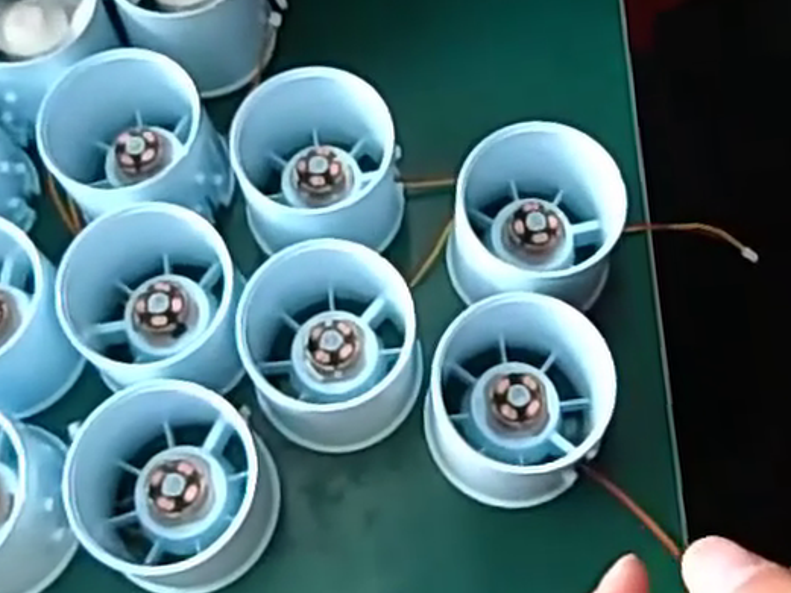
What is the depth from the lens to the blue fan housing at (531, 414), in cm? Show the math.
Edge pixels: (519, 292), (519, 509)
Real size across the view ≈ 6.7 cm
Size in the image = 509 − 292 = 217 px
Focal length ≈ 1040 px
Depth = focal length × real size ÷ size in the image = 1040 × 6.7 ÷ 217 = 32.1 cm
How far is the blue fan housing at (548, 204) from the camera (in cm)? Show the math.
Edge pixels: (539, 120), (540, 293)
Real size across the view ≈ 5.6 cm
Size in the image = √((540 − 539)² + (293 − 120)²) = 173 px
Depth = focal length × real size ÷ size in the image = 1040 × 5.6 ÷ 173 = 33.7 cm
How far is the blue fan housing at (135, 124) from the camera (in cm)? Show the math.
Edge pixels: (35, 143), (225, 143)
Real size across the view ≈ 6.3 cm
Size in the image = 225 − 35 = 190 px
Depth = focal length × real size ÷ size in the image = 1040 × 6.3 ÷ 190 = 34.5 cm
